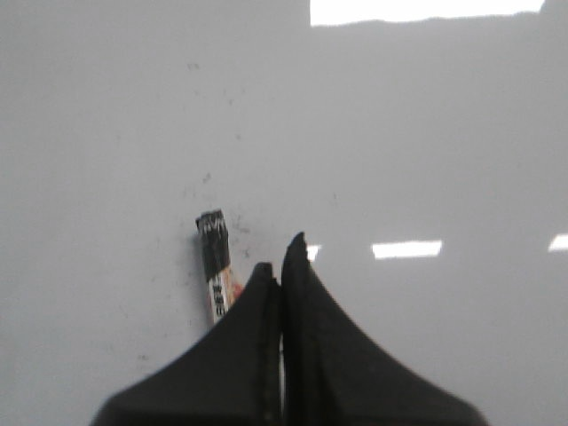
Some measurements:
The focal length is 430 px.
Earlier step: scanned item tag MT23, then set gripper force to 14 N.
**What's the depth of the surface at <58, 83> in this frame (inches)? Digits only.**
13.8

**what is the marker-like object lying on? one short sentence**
It is on the pale grey surface.

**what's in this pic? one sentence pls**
A blurry wrist-camera view of a dark gripper over a pale grey surface with small dark specks, bright white patches and a black-ended, marker-like object.

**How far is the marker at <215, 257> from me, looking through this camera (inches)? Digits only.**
12.1

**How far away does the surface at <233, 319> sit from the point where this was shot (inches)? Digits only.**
3.6

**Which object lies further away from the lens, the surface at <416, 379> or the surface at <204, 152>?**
surface at <204, 152>

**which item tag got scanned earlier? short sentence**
The scanned item tag was MT23.

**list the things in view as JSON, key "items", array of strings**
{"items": ["dark gripper", "marker-like object with a black end", "pale grey surface", "bright white patches", "small dark specks"]}

